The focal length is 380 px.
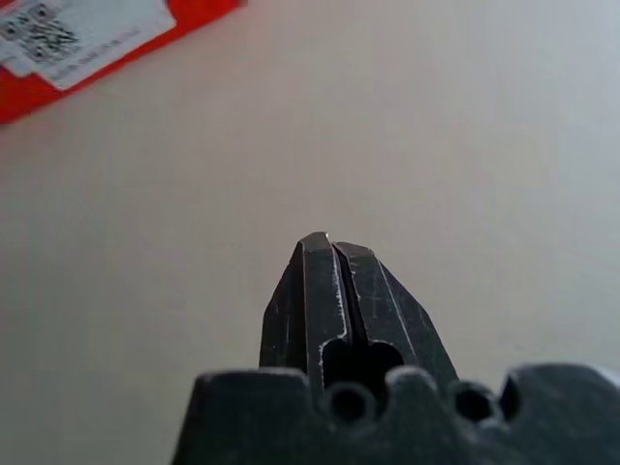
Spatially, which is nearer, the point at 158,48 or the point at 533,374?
the point at 533,374

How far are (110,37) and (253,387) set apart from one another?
192 mm

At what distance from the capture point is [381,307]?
6.8cm

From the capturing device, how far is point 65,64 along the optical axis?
0.179 m

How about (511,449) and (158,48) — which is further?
(158,48)

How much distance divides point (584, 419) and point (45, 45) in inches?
9.05

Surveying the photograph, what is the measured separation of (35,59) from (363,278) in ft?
0.635

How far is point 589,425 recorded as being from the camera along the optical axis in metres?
0.043

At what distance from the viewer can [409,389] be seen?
4.9cm

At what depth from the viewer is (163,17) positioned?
0.179 metres

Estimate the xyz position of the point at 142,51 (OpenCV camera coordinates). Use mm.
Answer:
(-77, -85, 181)

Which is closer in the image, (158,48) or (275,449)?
(275,449)

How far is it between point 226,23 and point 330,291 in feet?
0.541

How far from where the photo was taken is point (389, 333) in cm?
6.3

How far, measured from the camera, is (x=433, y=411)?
46 millimetres

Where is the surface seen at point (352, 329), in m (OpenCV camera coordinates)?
(0.008, 0.017, 0.066)

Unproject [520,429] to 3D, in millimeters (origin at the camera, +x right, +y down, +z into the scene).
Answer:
(24, 23, 43)

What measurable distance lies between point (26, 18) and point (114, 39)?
3.9cm

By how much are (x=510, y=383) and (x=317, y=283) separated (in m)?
0.034

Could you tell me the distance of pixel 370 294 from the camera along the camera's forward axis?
7.0 cm

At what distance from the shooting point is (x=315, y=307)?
2.61 inches
